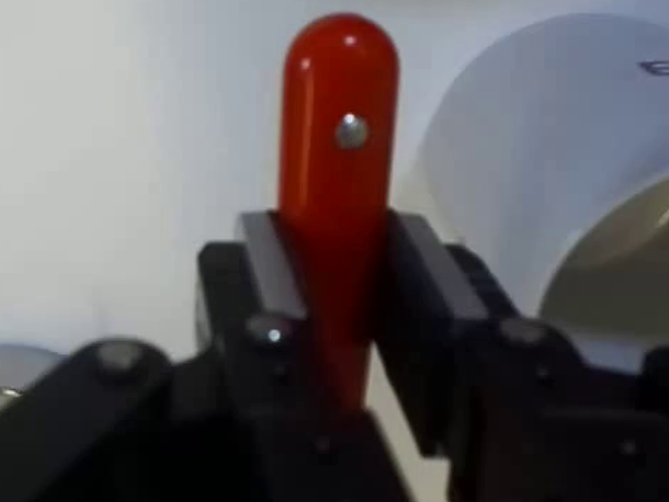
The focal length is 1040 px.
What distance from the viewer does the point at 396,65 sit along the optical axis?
6.25 inches

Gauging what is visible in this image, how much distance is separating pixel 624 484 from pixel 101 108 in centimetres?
22.6

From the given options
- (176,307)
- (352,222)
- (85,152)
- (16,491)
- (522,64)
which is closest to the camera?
(16,491)

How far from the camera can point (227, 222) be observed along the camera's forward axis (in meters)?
0.32

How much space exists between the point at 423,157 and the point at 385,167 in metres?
0.15

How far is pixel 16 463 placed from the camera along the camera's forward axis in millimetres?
101

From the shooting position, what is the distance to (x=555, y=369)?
5.15 inches

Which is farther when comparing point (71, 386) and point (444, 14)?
point (444, 14)

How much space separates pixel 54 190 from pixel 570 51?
151 mm

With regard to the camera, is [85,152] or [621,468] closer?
[621,468]

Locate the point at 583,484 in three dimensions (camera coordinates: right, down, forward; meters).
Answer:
(0.022, 0.021, 0.102)

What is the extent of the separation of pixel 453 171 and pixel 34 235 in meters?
0.13

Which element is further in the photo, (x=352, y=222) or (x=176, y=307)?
(x=176, y=307)

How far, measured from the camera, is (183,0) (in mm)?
286

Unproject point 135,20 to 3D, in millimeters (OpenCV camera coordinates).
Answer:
(-56, -66, 287)

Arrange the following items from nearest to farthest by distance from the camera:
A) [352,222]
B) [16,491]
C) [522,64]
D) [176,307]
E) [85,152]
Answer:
[16,491] → [352,222] → [522,64] → [85,152] → [176,307]

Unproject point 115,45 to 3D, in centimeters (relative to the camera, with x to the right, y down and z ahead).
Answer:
(-6.2, -5.9, 29.0)

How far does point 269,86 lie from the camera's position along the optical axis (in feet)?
0.99

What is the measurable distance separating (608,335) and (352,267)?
0.463 feet

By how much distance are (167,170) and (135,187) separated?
1.2 cm

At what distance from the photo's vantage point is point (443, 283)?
0.493 ft

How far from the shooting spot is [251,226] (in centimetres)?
16.8

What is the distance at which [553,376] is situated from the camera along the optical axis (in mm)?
128
